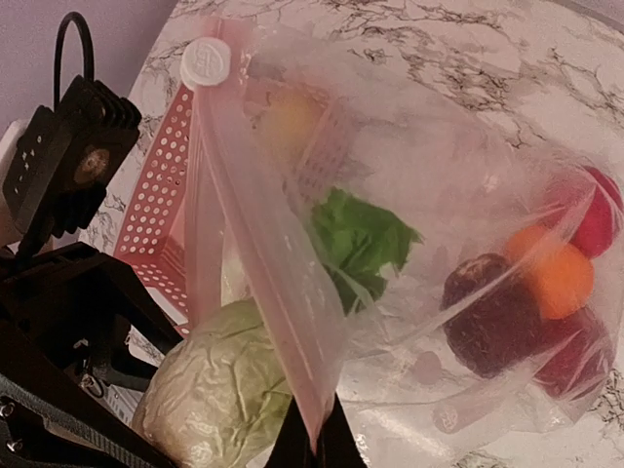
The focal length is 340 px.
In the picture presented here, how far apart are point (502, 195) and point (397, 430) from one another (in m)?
0.24

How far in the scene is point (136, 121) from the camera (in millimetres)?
100

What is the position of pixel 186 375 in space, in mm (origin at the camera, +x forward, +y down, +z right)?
(93, 45, -36)

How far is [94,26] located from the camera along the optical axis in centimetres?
47.7

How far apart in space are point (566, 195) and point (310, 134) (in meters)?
0.26

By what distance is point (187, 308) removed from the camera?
0.37 m

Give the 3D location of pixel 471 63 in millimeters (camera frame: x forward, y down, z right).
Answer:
(292, -175, 175)

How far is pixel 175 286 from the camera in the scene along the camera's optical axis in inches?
16.10

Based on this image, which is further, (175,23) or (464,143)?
(175,23)

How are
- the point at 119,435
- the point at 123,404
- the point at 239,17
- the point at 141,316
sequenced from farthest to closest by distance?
the point at 123,404 > the point at 239,17 > the point at 141,316 > the point at 119,435

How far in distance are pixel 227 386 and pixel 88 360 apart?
0.11 meters

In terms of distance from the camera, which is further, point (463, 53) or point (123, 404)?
point (123, 404)

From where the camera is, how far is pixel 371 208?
1.046ft

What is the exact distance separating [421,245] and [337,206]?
8.9 centimetres

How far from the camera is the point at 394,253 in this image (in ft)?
1.01

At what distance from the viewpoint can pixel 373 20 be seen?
1.129 ft

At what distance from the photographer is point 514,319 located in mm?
243
